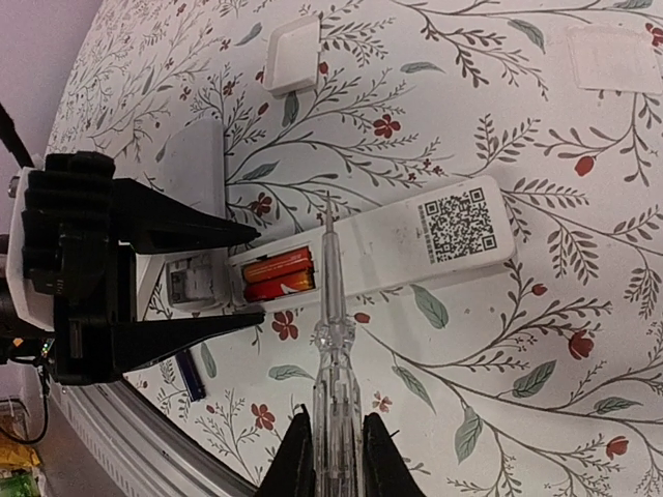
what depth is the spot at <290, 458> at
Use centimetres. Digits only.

6.6

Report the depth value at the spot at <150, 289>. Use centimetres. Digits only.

25.7

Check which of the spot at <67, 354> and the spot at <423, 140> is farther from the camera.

spot at <423, 140>

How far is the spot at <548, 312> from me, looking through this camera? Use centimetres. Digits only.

13.3

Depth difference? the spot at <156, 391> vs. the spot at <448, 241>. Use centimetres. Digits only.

11.7

